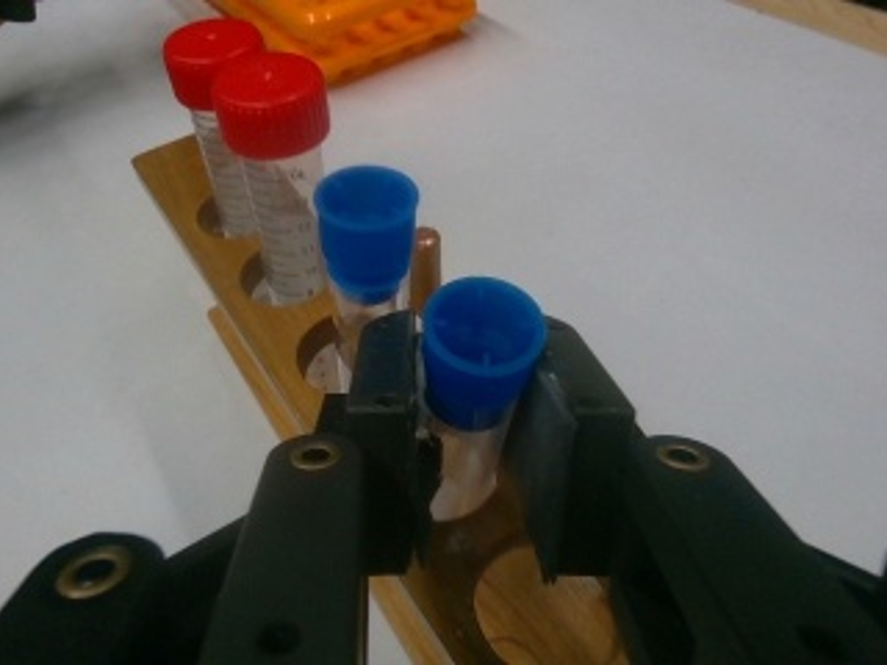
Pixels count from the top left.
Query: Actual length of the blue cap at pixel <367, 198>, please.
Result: 0.019m
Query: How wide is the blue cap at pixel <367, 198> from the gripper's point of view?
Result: 0.012m
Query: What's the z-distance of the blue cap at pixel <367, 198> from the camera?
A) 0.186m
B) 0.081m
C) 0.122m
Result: B) 0.081m
